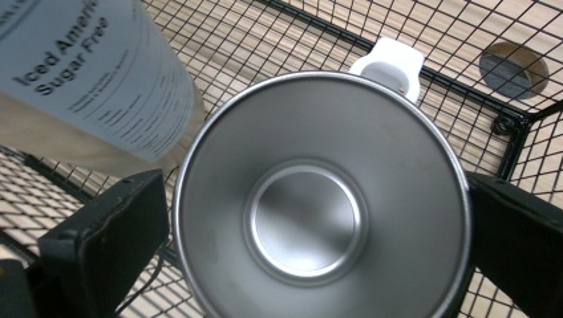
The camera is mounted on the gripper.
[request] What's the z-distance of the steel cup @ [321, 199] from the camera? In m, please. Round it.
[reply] Estimated at 0.11 meters.
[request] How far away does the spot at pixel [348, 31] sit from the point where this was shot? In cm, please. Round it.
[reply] Approximately 23 centimeters.
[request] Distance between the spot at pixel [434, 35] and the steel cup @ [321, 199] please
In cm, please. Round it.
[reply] approx 19 centimeters
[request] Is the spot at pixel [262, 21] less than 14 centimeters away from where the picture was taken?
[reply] nope
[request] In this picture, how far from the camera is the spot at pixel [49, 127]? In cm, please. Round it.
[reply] Looks like 10 centimeters.
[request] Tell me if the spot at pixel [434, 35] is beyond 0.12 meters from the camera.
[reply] yep
